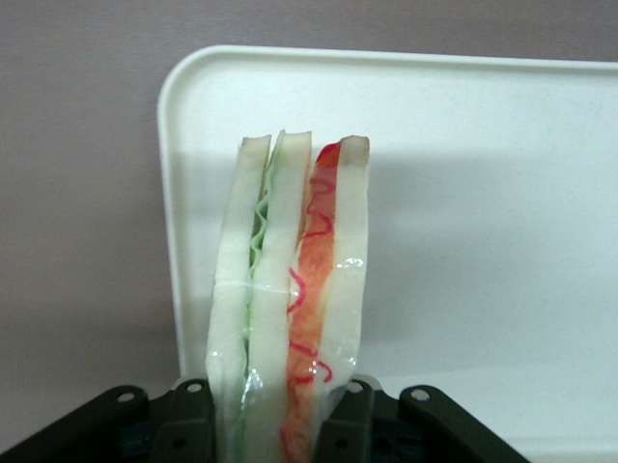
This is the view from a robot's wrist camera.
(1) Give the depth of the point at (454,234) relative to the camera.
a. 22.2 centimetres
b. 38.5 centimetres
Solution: a
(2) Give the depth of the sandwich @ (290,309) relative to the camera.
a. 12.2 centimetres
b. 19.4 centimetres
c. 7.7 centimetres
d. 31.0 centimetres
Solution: a
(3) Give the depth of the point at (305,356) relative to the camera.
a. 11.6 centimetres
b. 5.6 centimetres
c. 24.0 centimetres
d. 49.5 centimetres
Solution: a
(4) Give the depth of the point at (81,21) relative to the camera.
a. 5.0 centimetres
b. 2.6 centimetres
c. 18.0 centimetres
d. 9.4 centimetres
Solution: c
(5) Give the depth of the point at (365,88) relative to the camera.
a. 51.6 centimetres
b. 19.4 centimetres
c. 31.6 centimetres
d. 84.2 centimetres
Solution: b
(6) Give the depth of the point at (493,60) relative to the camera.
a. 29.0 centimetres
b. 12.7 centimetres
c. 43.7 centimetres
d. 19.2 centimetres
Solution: d
